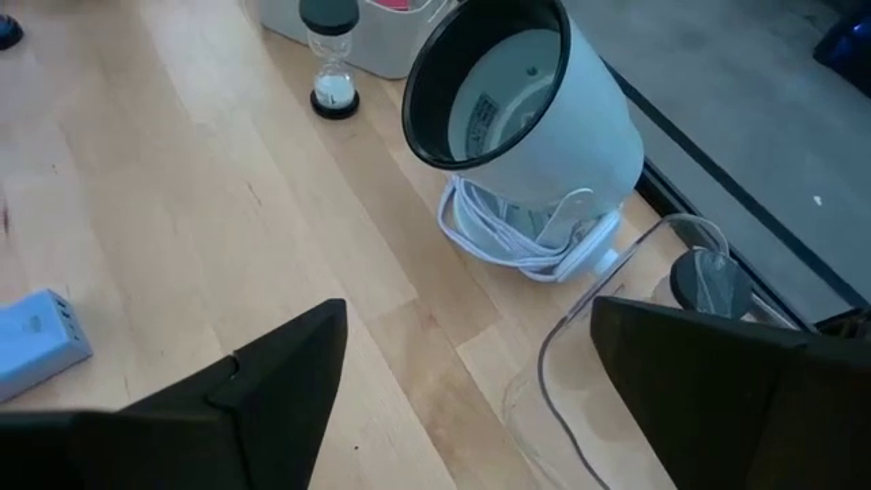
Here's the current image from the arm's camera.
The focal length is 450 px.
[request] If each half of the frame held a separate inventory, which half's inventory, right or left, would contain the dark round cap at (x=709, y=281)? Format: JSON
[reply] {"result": "right"}
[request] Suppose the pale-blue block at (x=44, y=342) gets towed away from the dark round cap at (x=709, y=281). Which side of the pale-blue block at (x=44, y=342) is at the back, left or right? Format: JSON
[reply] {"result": "right"}
